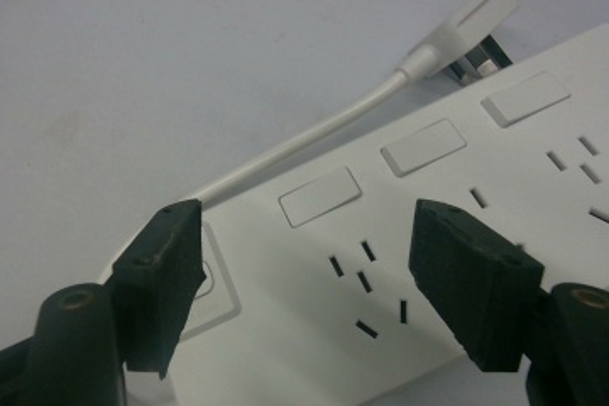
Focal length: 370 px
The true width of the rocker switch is 1.3 cm.
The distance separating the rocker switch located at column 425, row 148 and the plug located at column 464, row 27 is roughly 5.3 cm.
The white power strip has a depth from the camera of 13.6 cm.
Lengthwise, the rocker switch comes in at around 3.0 cm.
